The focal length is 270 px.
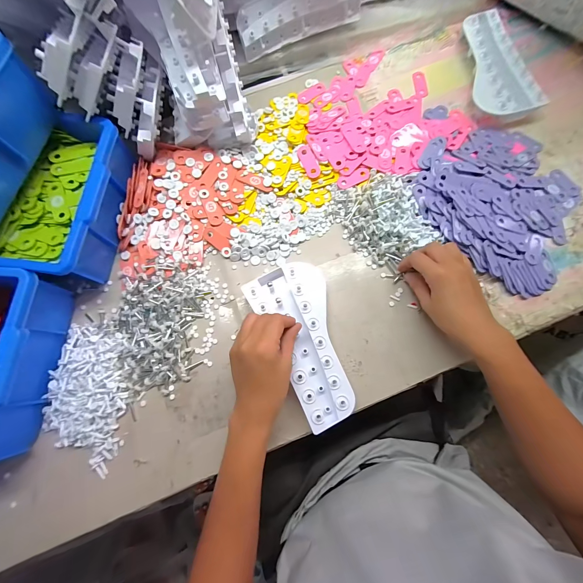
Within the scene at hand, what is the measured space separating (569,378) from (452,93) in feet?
2.04

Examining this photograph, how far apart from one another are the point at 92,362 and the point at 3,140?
0.30m

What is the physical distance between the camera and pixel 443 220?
43.2 cm

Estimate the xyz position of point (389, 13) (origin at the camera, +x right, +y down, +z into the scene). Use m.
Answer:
(0.190, -0.538, 0.540)

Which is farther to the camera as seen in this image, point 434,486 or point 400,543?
point 434,486

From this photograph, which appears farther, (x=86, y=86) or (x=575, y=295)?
(x=575, y=295)

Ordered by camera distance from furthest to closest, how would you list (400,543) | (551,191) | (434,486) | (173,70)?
1. (551,191)
2. (173,70)
3. (434,486)
4. (400,543)

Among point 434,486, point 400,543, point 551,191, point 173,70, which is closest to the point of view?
point 400,543

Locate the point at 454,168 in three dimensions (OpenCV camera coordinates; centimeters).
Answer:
(27.0, -20.3, 45.3)

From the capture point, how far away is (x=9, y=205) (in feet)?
1.26

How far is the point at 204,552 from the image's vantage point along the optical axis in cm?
29.8

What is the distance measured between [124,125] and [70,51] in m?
0.10

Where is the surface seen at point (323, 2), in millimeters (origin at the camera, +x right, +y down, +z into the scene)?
(55, -502, 485)

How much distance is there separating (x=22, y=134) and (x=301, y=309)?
447 millimetres

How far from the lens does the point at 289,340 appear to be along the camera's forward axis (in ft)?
1.15

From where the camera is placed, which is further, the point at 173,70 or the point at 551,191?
the point at 551,191

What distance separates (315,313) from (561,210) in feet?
1.48

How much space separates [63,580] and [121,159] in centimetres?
90.4

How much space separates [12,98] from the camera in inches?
13.75

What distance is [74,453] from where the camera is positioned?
368 mm

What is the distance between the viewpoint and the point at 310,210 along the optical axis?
0.47m

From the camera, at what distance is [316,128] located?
49.5 centimetres

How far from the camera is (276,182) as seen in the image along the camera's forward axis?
458 millimetres
